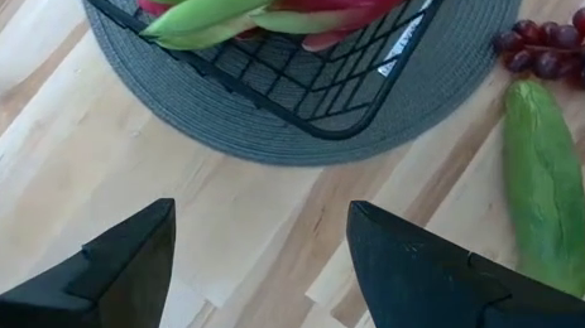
distance from fingertips to the cucumber (meters): 0.27
